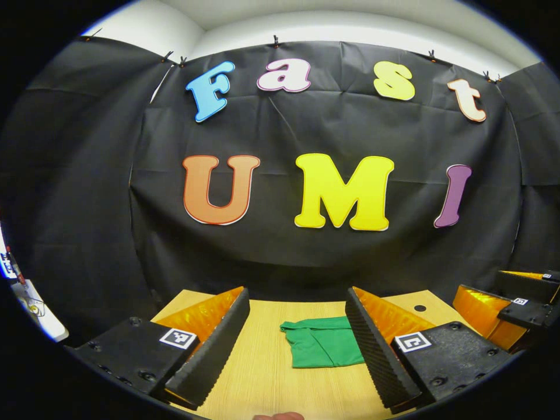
| depth reading for the surface at (336, 227) | 656 mm. |
| distance camera to the surface at (326, 346) | 381 mm. |
| the surface at (280, 122) observed depth | 625 mm. |
| the surface at (336, 227) to the surface at (280, 122) dist | 491 mm. |
| the surface at (353, 118) / the surface at (416, 207) distance | 462 mm. |
| the surface at (284, 112) depth (from camera) | 616 mm. |
| measured distance the surface at (284, 112) to the surface at (326, 346) | 891 mm. |
